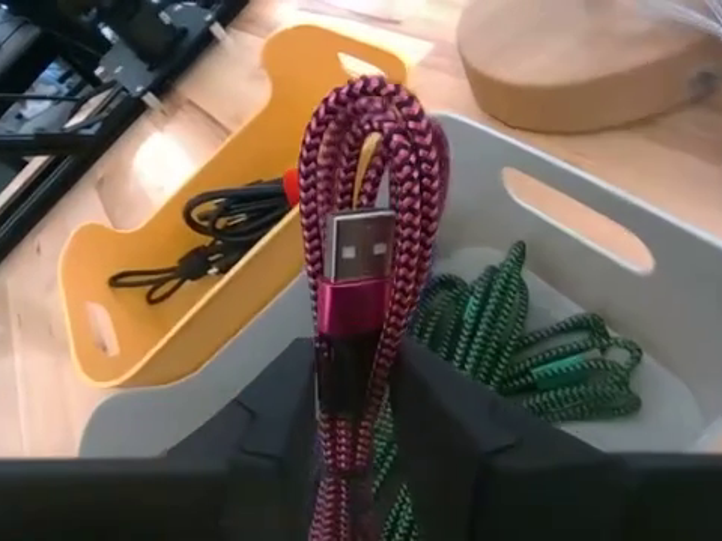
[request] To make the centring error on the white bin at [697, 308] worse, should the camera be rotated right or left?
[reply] left
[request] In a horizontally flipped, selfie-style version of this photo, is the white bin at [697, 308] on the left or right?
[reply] left
